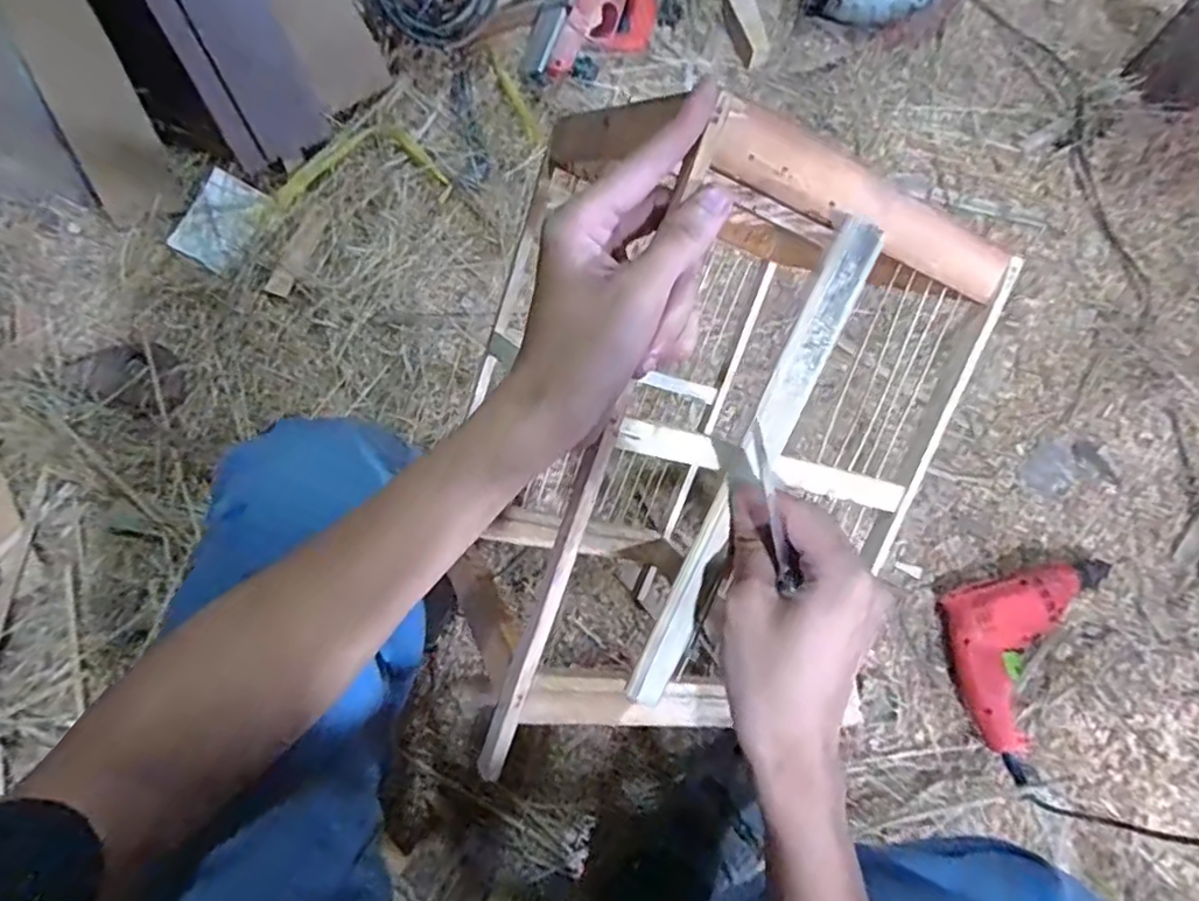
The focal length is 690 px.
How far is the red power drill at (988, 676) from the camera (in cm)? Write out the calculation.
Endpoints: (1106, 563), (1018, 785)
Real size: about 28.6 cm
Apparent size = sqrt((1106 - 1018)^2 + (785 - 563)^2) = 239 px
Depth = focal length * real size / apparent size = 690 * 28.6 / 239 = 82.6 cm
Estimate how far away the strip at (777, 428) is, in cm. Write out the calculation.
Endpoints: (869, 222), (639, 702)
Real size: about 26.4 cm
Apparent size = sqrt((869 - 639)^2 + (702 - 222)^2) = 532 px
Depth = focal length * real size / apparent size = 690 * 26.4 / 532 = 34.2 cm
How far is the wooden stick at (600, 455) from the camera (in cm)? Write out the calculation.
Endpoints: (708, 126), (483, 779)
Real size: about 32.2 cm
Apparent size = sqrt((708 - 483)^2 + (779 - 126)^2) = 691 px
Depth = focal length * real size / apparent size = 690 * 32.2 / 691 = 32.2 cm
